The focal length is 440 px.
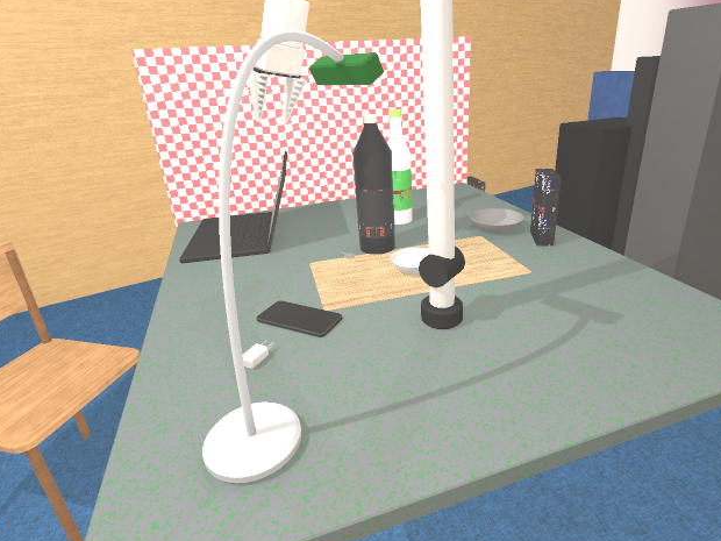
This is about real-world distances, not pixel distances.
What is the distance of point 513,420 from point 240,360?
33.5cm

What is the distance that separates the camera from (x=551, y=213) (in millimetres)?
965

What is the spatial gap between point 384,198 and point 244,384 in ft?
1.911

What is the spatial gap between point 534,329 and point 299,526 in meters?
0.459

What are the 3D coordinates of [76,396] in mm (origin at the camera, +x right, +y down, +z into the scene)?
(-849, 373, 1372)

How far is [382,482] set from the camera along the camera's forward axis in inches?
18.85

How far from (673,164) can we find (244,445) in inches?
58.98

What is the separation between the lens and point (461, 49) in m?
1.364

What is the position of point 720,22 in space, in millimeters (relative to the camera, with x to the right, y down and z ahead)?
(989, -681, 1117)

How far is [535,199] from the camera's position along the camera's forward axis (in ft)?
3.331

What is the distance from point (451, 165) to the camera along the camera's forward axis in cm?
62.8

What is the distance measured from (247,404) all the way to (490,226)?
0.755m

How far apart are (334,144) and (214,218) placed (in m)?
0.433

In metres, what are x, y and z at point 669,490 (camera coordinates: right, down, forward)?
(1.012, 0.717, 1.412)

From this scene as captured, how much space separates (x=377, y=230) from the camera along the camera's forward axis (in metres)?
1.000

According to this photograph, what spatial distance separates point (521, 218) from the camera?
109.9cm

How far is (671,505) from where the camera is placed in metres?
1.367

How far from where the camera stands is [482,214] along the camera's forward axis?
3.817 feet
